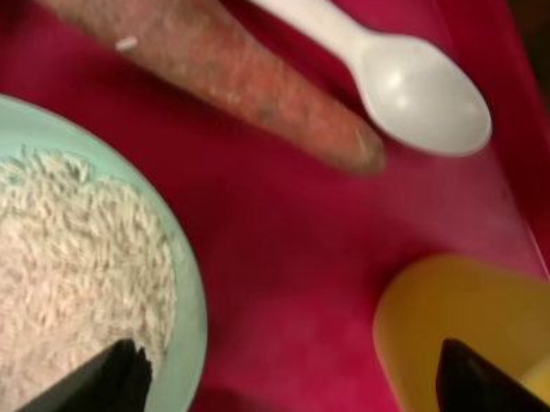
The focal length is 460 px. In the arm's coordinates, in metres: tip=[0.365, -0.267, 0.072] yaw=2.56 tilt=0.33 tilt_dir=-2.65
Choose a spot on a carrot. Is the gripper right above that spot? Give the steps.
Carrot: pixel (193, 47)
Going straight down, the gripper lands at: (257, 256)
Gap right in the image ≈ -0.020 m
Gap up in the image ≈ 0.070 m
Image right, in the arm's axes = (cos(yaw), sin(yaw)) = (cos(2.56), sin(2.56)) = (-0.836, 0.549)
Image up, in the arm's axes = (-sin(yaw), cos(yaw)) = (-0.549, -0.836)
Move = gap right × image right + gap up × image up = -0.020 × (-0.836, 0.549) + 0.070 × (-0.549, -0.836) = (-0.022, -0.070) m
New position = tip + move = (0.365, -0.267) + (-0.022, -0.070) = (0.343, -0.337) m
Distance to move = √((-0.022)² + (-0.070)²) = 0.073 m
Lined up (within 0.02 m)? 0.073 ≥ 0.02, so no
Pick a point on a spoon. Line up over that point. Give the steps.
Spoon: pixel (408, 81)
Going straight down, the gripper lands at: (257, 256)
Gap right in the image ≈ 0.051 m
Gap up in the image ≈ 0.063 m
Image right, in the arm's axes = (cos(yaw), sin(yaw)) = (cos(2.56), sin(2.56)) = (-0.836, 0.549)
Image up, in the arm's axes = (-sin(yaw), cos(yaw)) = (-0.549, -0.836)
Move = gap right × image right + gap up × image up = 0.051 × (-0.836, 0.549) + 0.063 × (-0.549, -0.836) = (-0.077, -0.025) m
New position = tip + move = (0.365, -0.267) + (-0.077, -0.025) = (0.288, -0.292) m
Distance to move = √((-0.077)² + (-0.025)²) = 0.081 m
Lined up to begin with (within 0.02 m)? 0.081 ≥ 0.02, so no
